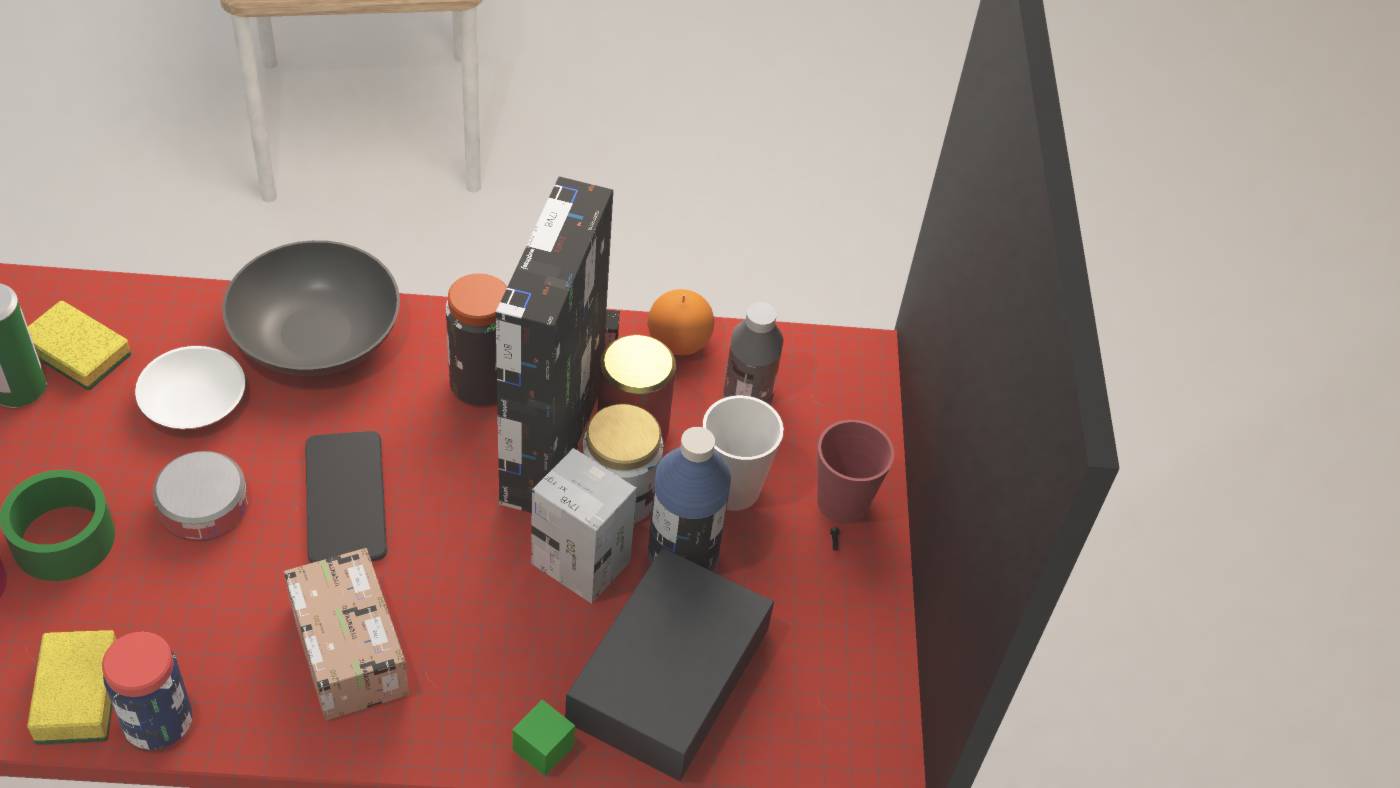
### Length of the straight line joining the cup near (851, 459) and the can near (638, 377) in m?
0.2 m

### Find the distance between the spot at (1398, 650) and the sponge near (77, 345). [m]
2.1 m

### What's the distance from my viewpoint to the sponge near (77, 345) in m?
1.7 m

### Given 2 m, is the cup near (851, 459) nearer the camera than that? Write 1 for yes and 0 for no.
1

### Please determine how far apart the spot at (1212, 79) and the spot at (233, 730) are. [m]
2.8 m

